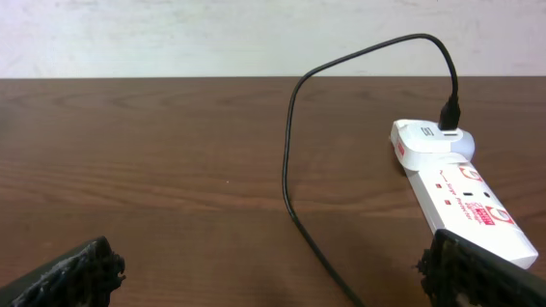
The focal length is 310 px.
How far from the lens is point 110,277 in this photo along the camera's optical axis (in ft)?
0.307

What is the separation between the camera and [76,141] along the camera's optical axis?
0.440 meters

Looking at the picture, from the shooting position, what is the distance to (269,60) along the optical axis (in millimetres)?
586

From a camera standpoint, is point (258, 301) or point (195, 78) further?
point (195, 78)

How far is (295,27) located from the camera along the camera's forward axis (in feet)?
1.802

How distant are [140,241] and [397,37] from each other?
1.700 ft

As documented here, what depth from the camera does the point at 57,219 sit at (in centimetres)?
31.8

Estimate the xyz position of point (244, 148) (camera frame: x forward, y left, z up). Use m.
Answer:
(0.410, 0.038, 0.007)

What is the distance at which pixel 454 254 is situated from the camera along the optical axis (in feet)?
0.262

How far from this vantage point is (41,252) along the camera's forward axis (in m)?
0.285

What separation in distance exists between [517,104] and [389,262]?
15.08 inches

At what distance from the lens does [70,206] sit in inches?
13.12

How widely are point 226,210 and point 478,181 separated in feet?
0.824

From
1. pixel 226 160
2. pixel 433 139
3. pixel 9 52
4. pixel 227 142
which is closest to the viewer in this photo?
pixel 433 139

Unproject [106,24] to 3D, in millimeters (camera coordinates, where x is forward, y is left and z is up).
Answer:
(561, 307, 238)

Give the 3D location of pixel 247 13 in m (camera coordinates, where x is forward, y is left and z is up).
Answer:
(0.540, 0.045, 0.245)

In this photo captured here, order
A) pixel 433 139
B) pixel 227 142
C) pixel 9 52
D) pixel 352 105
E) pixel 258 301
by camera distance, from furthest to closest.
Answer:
pixel 9 52
pixel 352 105
pixel 227 142
pixel 433 139
pixel 258 301

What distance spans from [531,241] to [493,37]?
16.04 inches

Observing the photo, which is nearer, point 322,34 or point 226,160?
point 226,160

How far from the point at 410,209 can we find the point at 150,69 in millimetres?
526

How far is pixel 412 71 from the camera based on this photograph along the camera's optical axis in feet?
1.920

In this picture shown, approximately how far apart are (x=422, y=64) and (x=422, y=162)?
32.9 cm

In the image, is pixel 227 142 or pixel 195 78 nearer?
pixel 227 142
